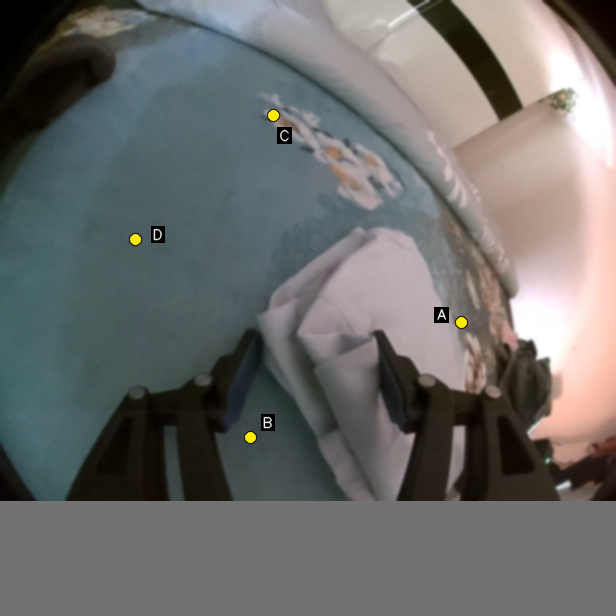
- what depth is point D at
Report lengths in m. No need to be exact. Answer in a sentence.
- It's 0.10 m away.
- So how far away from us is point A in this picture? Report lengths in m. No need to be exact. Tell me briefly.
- About 0.31 m.
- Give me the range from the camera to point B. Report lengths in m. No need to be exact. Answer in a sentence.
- The camera is 0.10 m from point B.
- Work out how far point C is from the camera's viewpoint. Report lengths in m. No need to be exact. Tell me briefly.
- Close to 0.21 m.
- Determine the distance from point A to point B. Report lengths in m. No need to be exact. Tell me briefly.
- Best guess: 0.34 m.
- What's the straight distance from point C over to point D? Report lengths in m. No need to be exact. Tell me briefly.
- About 0.19 m.
